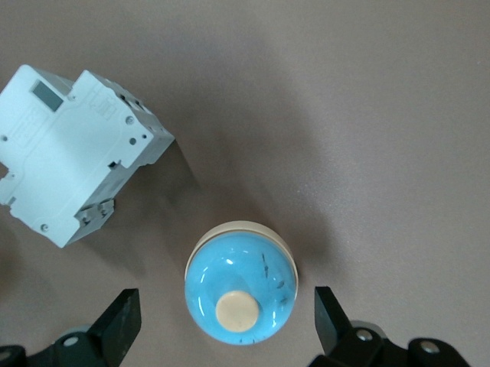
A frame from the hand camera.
Q1. What's the spacing between the jaw tips and the blue bell @ 241,292 in cm? A rough figure will do. Just the number.
A1. 3

